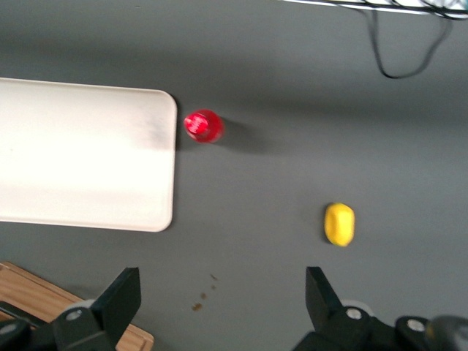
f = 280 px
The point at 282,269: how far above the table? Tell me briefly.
It's 0.0 cm up.
